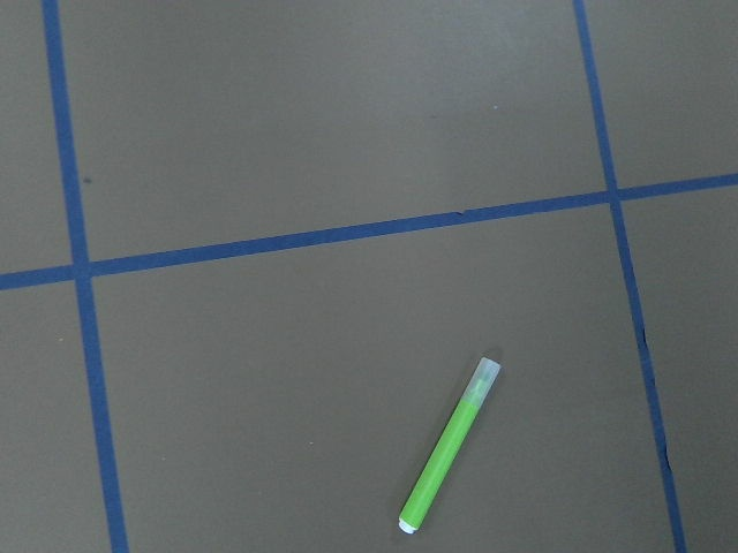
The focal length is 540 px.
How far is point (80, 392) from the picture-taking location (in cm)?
34.7

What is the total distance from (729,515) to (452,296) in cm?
29.8

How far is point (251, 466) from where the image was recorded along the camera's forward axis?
36.5 cm

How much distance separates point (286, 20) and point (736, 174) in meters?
0.401

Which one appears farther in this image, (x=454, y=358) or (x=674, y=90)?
(x=674, y=90)

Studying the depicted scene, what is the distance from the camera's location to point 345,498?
376mm

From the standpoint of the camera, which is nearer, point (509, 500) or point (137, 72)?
point (137, 72)

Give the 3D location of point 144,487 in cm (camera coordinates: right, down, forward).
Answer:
(-14.7, 13.7, 35.0)

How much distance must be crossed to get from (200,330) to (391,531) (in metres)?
0.196

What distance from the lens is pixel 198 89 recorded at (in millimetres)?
377

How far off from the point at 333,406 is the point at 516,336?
0.488 ft

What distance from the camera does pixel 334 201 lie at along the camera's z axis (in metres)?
0.391

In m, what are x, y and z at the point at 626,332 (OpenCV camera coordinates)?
(0.208, 0.043, 0.431)

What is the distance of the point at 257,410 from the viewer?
0.369 meters

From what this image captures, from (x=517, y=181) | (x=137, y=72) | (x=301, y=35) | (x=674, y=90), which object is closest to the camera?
(x=137, y=72)

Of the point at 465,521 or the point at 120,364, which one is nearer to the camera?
the point at 120,364

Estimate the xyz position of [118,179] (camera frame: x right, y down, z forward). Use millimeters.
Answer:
(-169, -67, 361)

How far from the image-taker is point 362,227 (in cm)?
39.4

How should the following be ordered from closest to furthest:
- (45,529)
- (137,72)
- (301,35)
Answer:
(45,529)
(137,72)
(301,35)

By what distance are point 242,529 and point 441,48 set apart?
38.0cm

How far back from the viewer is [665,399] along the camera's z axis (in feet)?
1.424

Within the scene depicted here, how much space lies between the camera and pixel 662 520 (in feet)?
1.395

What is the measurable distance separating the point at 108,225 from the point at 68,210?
27 mm
